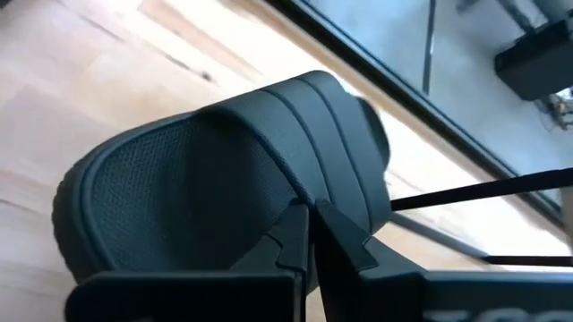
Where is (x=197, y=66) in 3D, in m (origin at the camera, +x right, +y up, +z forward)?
(-0.072, 0.077, 0.230)

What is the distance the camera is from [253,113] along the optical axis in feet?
0.374

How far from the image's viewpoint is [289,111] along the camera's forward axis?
0.128m

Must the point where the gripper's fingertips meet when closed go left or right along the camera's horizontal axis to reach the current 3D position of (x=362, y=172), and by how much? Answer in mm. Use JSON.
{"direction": "right", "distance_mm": 27}

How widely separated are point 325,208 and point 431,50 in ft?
9.441

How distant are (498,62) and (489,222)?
12.366 ft

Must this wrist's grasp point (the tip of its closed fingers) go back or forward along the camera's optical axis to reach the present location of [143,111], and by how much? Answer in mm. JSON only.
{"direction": "forward", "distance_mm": 89}

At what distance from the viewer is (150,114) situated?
0.657 ft

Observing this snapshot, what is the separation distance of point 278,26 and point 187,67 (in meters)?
0.112

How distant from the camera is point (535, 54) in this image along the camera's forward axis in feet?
9.578

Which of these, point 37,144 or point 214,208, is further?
point 37,144

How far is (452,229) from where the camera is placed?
0.339 meters

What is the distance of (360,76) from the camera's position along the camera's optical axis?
331mm

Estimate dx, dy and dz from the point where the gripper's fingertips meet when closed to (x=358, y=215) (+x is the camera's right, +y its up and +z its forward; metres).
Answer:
(0.023, -0.005, 0.027)

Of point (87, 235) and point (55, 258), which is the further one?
point (55, 258)

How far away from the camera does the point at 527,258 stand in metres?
0.326

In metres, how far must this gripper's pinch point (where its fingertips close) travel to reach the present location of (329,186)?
0.020

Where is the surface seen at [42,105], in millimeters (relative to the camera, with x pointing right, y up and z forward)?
(-145, 34, 169)

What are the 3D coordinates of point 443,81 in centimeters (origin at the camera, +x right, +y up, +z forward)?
(131.5, 69.3, 244.2)

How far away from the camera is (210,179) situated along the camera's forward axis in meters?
0.118

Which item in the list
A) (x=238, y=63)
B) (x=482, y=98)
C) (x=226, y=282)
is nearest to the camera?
(x=226, y=282)

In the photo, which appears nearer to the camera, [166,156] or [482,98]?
[166,156]

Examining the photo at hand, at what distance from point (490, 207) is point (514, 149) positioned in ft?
9.971

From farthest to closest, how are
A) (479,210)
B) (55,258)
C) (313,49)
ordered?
(479,210) > (313,49) > (55,258)

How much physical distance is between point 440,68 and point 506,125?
1.029 m

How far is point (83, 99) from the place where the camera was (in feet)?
0.595

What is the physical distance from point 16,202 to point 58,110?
0.187ft
